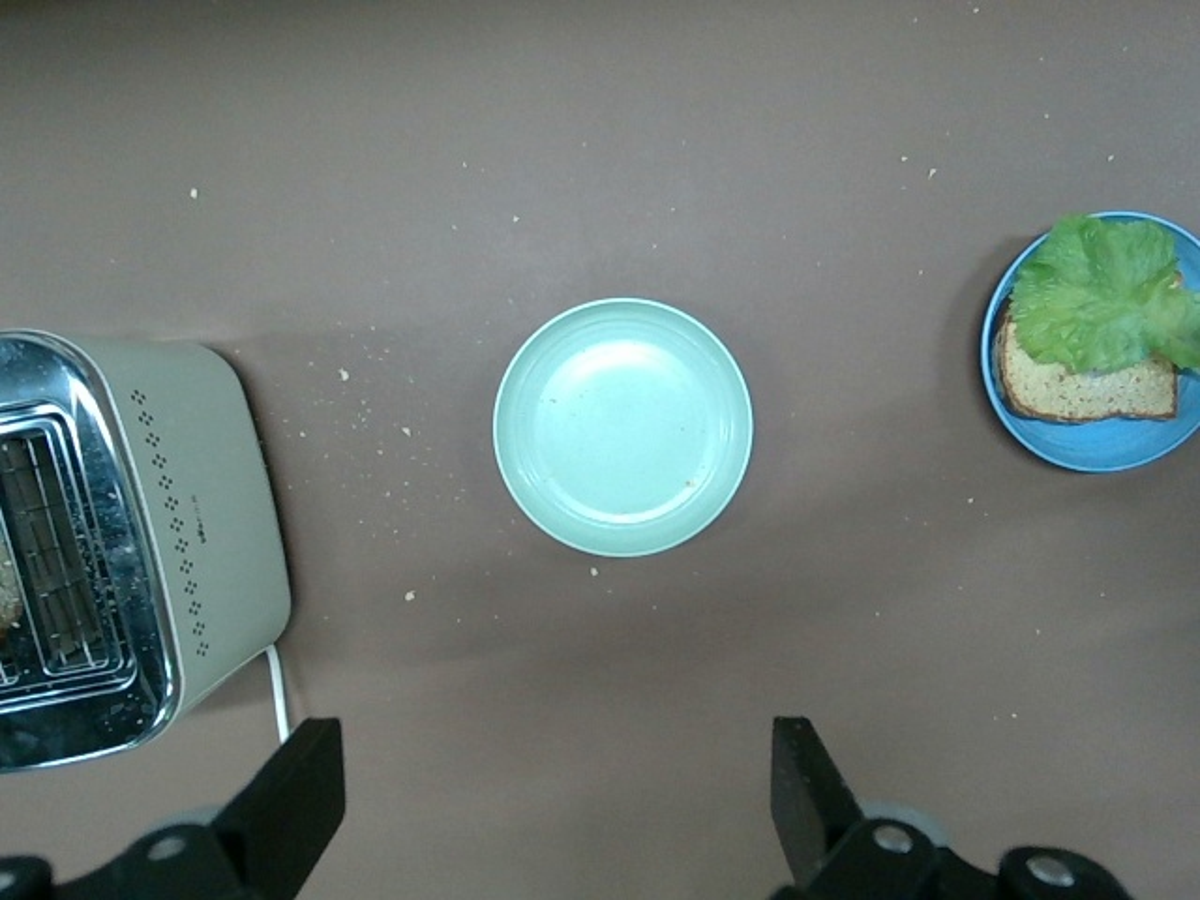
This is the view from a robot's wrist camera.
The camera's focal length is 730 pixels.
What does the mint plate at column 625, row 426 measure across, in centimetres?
Best guess: 19.9 centimetres.
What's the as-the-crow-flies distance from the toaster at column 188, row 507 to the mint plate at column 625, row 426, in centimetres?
The distance is about 30.8 centimetres.
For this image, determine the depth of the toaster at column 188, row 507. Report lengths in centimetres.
The depth is 45.2 centimetres.
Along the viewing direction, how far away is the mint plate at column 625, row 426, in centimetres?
About 57.5 centimetres.
